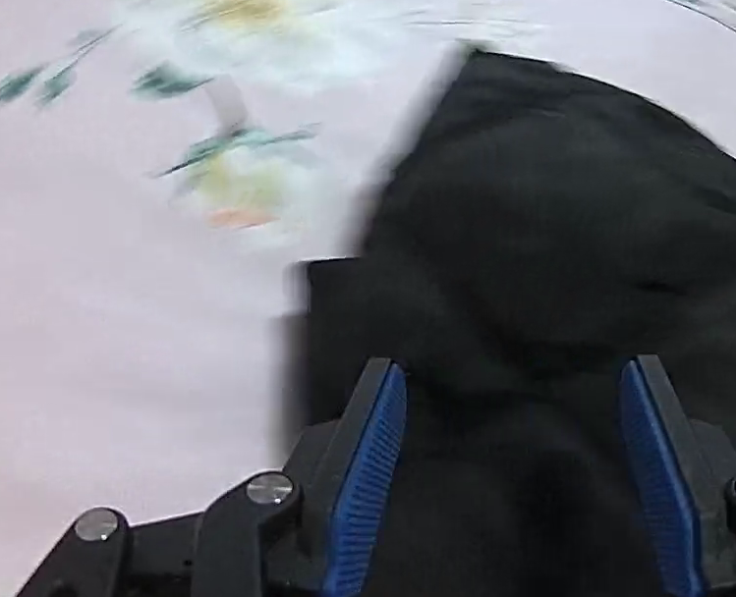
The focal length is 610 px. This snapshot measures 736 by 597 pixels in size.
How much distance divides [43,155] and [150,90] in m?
0.075

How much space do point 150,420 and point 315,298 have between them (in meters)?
0.081

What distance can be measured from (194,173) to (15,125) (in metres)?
0.105

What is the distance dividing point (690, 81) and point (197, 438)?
48.4cm

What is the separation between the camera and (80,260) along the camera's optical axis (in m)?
0.237

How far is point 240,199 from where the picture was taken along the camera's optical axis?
0.281 meters

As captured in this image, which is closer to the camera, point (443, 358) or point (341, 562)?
point (341, 562)

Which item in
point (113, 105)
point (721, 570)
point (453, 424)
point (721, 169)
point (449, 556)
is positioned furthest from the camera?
point (113, 105)

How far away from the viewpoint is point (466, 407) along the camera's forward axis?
0.160 m

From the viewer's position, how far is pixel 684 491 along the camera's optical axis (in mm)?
74

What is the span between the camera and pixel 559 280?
17.1 centimetres

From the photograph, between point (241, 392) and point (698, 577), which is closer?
point (698, 577)

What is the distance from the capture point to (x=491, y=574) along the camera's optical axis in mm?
133

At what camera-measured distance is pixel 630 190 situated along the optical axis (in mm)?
183

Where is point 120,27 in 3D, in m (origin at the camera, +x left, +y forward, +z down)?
(0.164, 0.331, -0.159)

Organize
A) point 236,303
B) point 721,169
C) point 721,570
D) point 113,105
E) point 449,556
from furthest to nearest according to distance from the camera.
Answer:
point 113,105 > point 236,303 > point 721,169 > point 449,556 > point 721,570

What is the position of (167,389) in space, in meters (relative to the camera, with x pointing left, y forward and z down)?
(0.076, 0.219, 0.035)

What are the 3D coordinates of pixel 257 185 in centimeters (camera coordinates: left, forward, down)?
(5.5, 29.0, -5.3)

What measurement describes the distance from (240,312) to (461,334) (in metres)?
0.111

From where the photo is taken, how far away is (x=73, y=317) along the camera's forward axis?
22.2cm

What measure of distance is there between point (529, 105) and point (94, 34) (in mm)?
270

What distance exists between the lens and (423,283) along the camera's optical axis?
0.584ft

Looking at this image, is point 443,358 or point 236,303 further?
point 236,303
